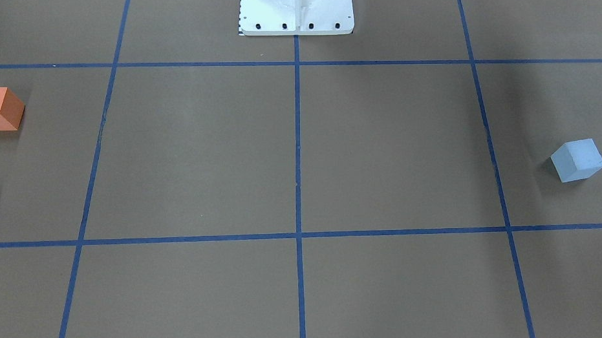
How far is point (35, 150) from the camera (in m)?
0.879
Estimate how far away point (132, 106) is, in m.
0.929
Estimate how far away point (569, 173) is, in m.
0.878
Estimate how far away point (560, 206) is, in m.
0.884
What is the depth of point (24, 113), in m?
0.912
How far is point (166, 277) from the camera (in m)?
0.789
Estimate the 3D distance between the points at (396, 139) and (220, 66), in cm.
42.0
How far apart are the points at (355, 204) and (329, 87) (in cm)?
27.6
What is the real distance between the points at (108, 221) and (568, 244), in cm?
86.5
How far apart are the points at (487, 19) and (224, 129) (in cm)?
68.2
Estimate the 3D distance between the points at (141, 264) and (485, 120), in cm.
74.8
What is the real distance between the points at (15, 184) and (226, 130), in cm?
40.5
